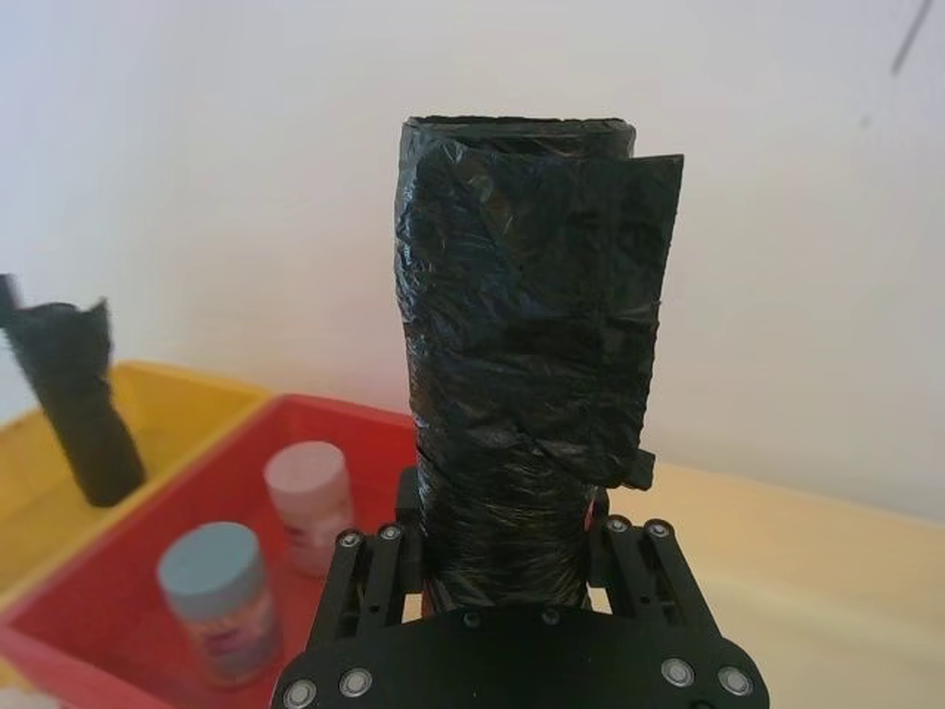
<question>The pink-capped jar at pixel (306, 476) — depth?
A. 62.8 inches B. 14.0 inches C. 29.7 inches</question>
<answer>B.</answer>
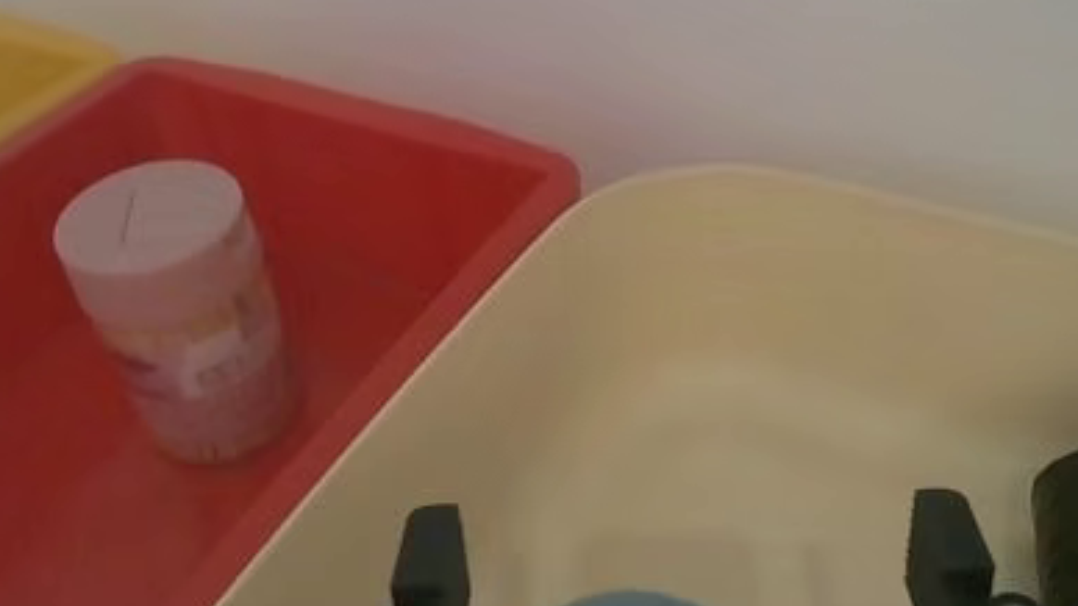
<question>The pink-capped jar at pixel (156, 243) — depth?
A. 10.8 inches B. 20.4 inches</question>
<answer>A.</answer>
